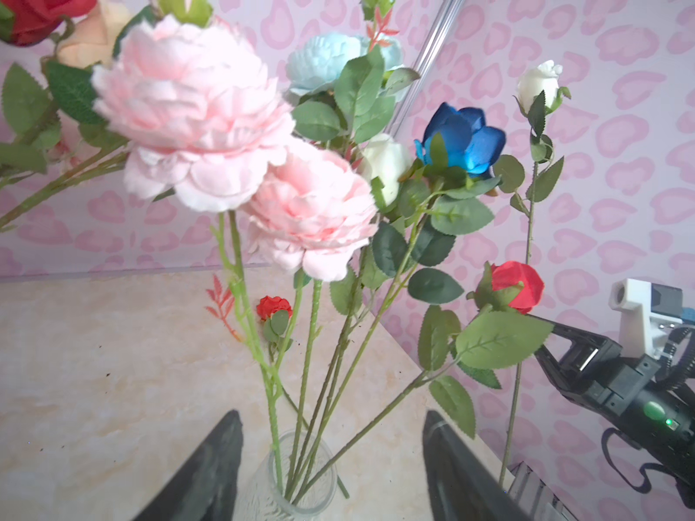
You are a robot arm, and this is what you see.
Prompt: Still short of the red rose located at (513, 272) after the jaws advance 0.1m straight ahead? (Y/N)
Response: Y

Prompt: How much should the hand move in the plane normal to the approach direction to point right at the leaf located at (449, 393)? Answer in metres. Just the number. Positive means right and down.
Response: [0.108, 0.126]

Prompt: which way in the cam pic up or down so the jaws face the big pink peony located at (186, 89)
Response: up

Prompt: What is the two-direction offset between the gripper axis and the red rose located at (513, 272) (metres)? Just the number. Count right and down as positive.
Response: [0.195, 0.059]

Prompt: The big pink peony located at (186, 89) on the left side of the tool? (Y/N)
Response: Y

